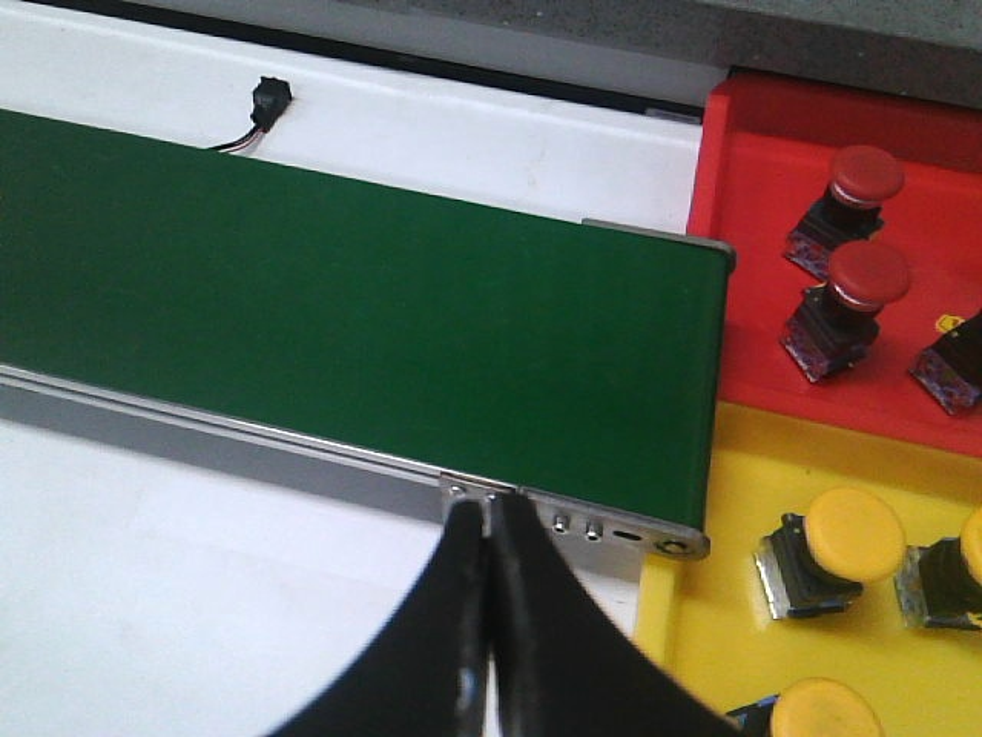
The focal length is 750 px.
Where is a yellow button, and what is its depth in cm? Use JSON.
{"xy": [853, 533], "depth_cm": 29.3}
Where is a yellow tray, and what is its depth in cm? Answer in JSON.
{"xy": [708, 625], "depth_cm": 34.8}
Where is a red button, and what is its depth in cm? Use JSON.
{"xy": [867, 175], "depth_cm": 39.6}
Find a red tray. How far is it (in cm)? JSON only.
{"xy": [775, 129], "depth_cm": 51.0}
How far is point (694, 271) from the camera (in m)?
0.372
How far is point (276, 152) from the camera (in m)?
0.515
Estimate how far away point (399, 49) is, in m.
0.556
